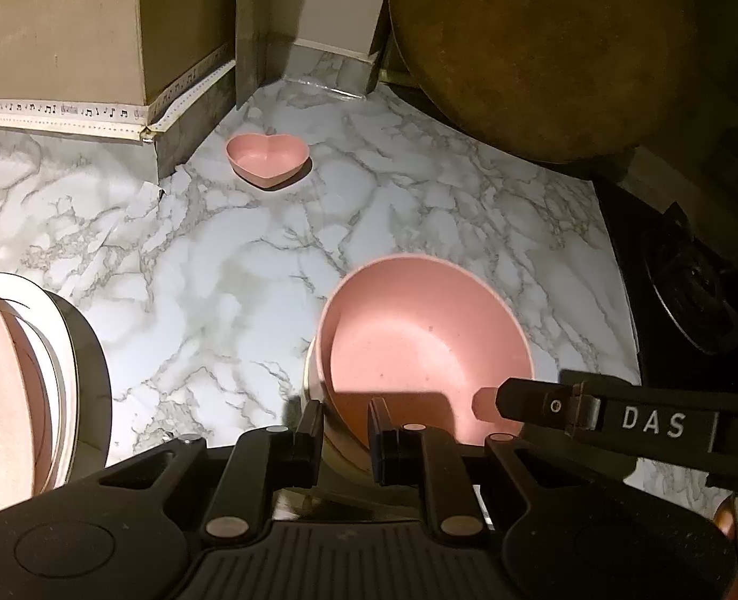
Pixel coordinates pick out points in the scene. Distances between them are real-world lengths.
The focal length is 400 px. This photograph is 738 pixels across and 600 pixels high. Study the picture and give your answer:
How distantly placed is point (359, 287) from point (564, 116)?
0.386 meters

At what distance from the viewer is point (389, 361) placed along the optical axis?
21.6 centimetres

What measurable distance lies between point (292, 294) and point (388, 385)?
0.108 metres

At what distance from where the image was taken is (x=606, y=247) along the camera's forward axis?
1.403 feet

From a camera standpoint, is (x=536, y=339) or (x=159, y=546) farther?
(x=536, y=339)

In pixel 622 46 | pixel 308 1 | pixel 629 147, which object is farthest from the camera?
pixel 629 147

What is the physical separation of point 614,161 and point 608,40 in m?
0.307

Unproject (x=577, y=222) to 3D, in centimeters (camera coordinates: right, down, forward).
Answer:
(25.4, -9.6, 43.7)

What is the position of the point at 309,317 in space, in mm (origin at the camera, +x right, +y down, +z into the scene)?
(-41, 12, 275)

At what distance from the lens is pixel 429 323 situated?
221mm

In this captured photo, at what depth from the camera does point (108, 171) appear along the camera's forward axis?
0.292 metres

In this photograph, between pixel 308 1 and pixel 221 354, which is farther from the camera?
pixel 308 1

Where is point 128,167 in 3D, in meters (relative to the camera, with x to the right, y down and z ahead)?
(-0.204, -0.117, 0.288)

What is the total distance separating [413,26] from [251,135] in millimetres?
216

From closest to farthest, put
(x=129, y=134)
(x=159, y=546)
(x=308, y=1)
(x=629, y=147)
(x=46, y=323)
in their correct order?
(x=159, y=546) → (x=46, y=323) → (x=129, y=134) → (x=308, y=1) → (x=629, y=147)

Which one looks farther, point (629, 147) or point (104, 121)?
point (629, 147)

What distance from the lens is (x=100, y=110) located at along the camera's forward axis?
0.255 meters

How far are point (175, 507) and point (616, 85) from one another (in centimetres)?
52.1

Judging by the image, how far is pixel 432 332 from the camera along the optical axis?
8.78 inches

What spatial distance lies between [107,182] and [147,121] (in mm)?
78

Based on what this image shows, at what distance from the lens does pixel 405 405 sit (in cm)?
20.7

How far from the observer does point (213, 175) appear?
327 millimetres

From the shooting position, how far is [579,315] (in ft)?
1.143
